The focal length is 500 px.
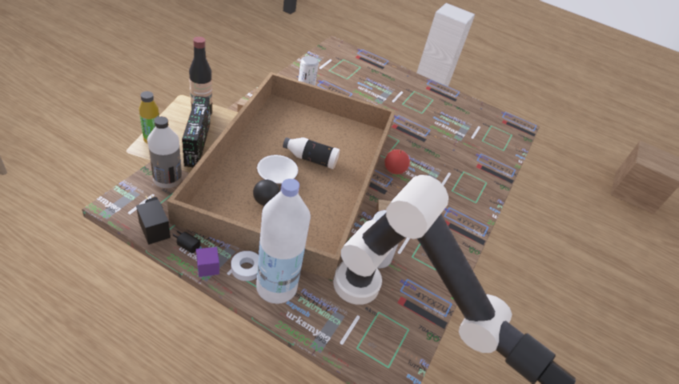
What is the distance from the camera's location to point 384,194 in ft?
4.370

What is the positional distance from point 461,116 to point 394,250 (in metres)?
0.718

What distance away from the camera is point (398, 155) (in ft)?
4.443

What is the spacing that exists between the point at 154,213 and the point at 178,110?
45.6 centimetres

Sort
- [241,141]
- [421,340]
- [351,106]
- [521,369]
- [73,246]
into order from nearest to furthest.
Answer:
[521,369] → [421,340] → [241,141] → [351,106] → [73,246]

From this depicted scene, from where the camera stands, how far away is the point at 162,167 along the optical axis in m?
1.170

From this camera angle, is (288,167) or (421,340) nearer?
(421,340)

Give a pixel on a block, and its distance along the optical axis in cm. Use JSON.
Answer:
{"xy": [153, 222], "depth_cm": 106.7}

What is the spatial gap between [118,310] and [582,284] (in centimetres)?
206.0

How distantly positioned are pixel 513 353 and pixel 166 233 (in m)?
0.762

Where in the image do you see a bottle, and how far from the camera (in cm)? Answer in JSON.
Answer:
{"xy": [200, 73], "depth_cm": 132.7}

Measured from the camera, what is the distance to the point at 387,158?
136.4cm

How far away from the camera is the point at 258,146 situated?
137.7 cm

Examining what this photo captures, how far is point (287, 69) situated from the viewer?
168.1 cm

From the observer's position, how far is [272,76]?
4.969 ft

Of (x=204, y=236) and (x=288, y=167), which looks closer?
(x=204, y=236)

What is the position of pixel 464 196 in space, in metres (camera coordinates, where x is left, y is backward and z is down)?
(-0.348, -1.378, 0.012)

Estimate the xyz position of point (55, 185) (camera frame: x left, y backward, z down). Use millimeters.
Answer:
(1295, -2265, -31)

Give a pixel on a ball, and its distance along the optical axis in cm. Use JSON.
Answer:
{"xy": [265, 191], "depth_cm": 118.2}

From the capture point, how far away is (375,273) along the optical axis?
3.605ft
